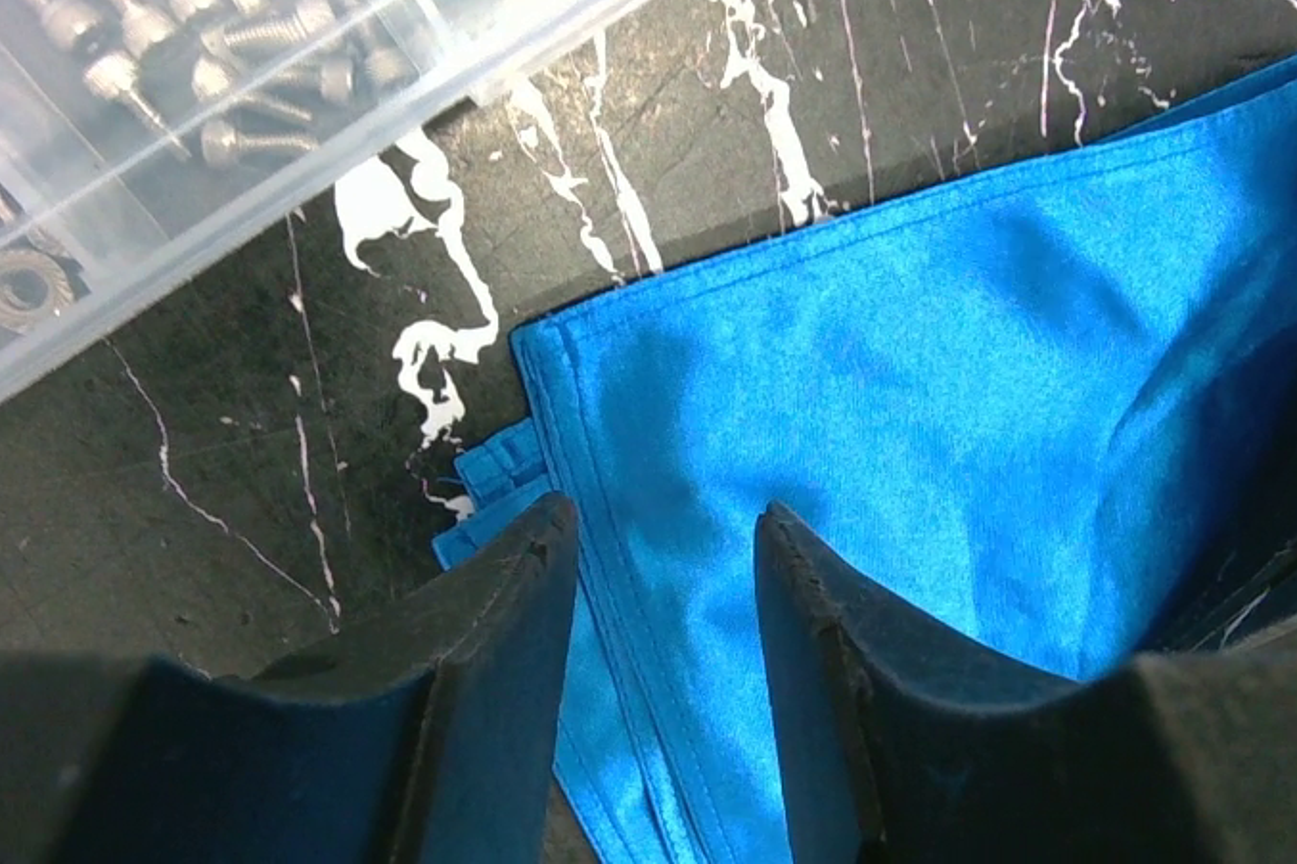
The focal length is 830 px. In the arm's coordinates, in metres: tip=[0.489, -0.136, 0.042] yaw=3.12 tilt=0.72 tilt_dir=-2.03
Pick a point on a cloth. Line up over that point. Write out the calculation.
Cloth: pixel (974, 370)
Spot straight below the gripper: (629, 479)
Error right in the picture ≈ 0.079 m
Error up in the picture ≈ 0.018 m
Picture right, in the arm's axes = (cos(yaw), sin(yaw)) = (cos(3.12), sin(3.12)) = (-1.000, 0.022)
Picture up, in the arm's axes = (-sin(yaw), cos(yaw)) = (-0.022, -1.000)
Move = error right * picture right + error up * picture up = 0.079 * (-1.000, 0.022) + 0.018 * (-0.022, -1.000) = (-0.079, -0.016) m
New position = tip + move = (0.489, -0.136) + (-0.079, -0.016) = (0.410, -0.152) m
Distance to move = sqrt((-0.079)^2 + (-0.016)^2) = 0.081 m
Lined up already (within 0.02 m)? 0.081 >= 0.02, so no
